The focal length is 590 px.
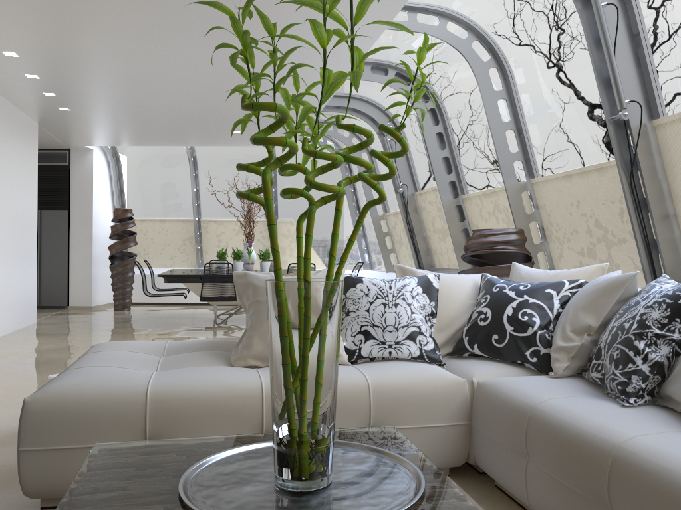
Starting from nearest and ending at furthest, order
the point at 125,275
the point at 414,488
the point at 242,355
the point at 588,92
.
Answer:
the point at 414,488 → the point at 242,355 → the point at 588,92 → the point at 125,275

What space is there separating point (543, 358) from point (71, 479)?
2.06m

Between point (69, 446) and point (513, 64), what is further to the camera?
point (513, 64)

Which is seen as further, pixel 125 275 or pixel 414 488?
pixel 125 275

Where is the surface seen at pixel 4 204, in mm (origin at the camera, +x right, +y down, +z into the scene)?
(-4102, -613, 7195)

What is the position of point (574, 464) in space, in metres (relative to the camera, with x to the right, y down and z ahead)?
(0.75, 0.67, 1.88)

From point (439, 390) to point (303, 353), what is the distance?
52.5 inches

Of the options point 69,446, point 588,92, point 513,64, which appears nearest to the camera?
point 69,446

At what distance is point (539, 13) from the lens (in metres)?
4.71

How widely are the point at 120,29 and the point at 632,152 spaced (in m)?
4.14

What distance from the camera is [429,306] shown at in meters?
3.06

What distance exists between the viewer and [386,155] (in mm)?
1480

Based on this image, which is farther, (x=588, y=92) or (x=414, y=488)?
(x=588, y=92)

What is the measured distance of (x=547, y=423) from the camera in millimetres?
2062

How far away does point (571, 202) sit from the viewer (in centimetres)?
501

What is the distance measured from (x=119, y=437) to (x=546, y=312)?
1980mm

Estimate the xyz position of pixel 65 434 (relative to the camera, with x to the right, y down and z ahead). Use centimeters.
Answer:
(-105, 69, 225)

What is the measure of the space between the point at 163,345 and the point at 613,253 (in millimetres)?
3479

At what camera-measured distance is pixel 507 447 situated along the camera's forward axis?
7.54 ft

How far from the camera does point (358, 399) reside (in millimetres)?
2512

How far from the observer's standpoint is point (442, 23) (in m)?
5.36

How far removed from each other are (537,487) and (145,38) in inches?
187

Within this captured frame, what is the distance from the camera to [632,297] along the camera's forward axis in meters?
2.36
